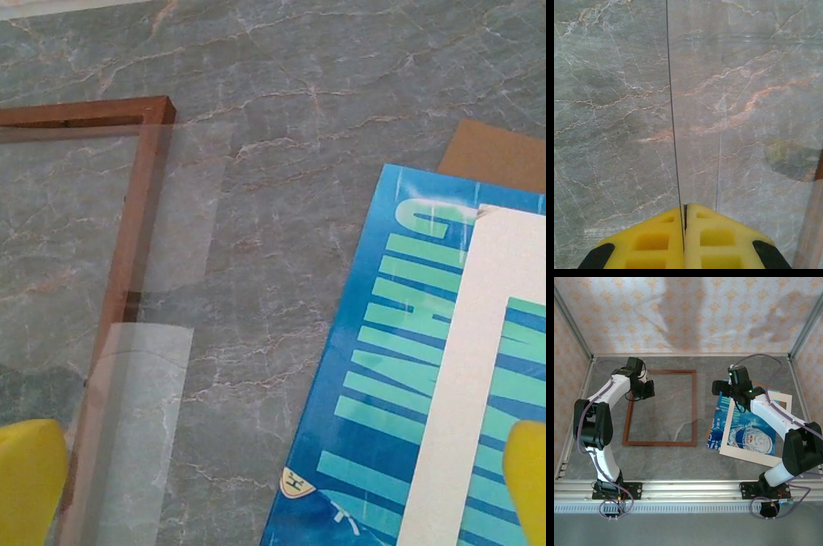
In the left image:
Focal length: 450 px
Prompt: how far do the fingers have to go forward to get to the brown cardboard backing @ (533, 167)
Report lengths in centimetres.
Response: 18.9 centimetres.

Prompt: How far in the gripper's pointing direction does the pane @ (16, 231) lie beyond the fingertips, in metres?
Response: 0.231 metres.

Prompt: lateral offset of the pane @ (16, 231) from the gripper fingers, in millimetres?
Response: Left: 191 millimetres.

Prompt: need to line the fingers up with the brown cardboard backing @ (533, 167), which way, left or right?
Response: Right.

